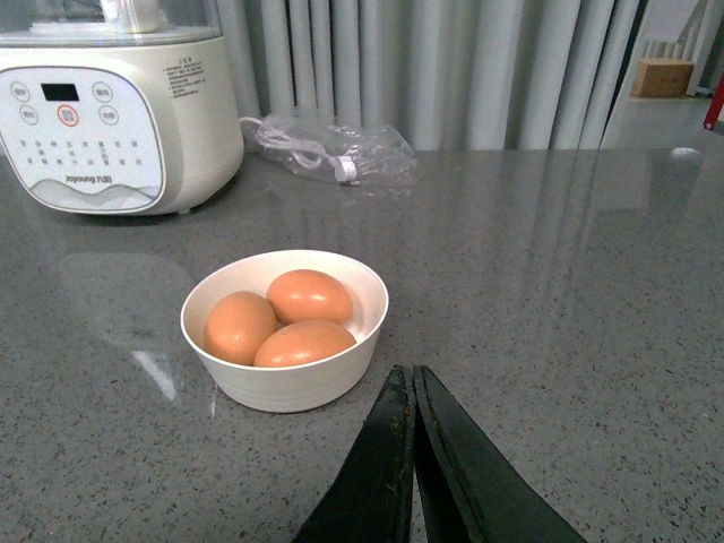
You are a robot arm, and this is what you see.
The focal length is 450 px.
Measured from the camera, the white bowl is 230 mm away.
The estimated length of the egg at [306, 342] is 51 mm.
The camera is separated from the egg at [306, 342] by 236 mm.
